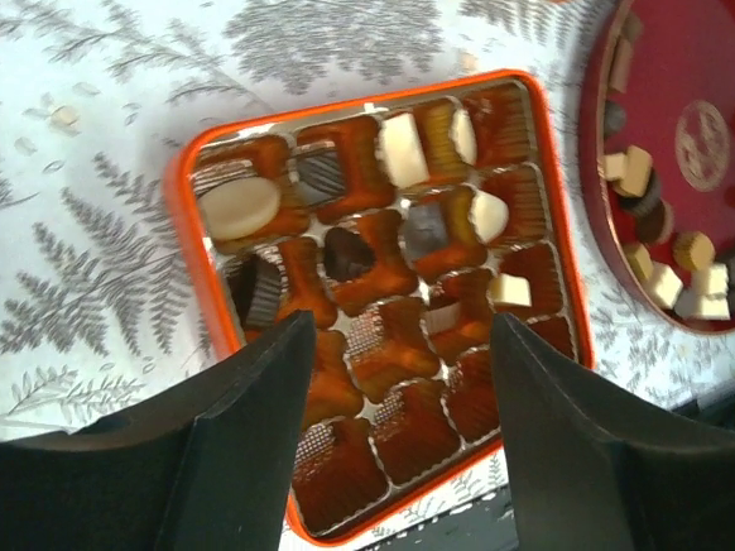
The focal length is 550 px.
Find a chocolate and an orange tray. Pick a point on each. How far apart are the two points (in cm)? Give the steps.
Chocolate: pixel (350, 259), depth ≈ 26.2 cm
Orange tray: pixel (409, 402), depth ≈ 29.5 cm
Gap in the image plane ≈ 8.3 cm
Depth gap = 29.5 − 26.2 = 3.3 cm
Distance = √(gap in the image plane² + depth gap²) = √(8.3² + 3.3²) = 8.9 cm
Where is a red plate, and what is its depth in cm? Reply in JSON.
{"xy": [721, 46], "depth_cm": 44.5}
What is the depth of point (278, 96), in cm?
26.7
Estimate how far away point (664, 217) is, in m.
0.38
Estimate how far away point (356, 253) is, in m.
0.27
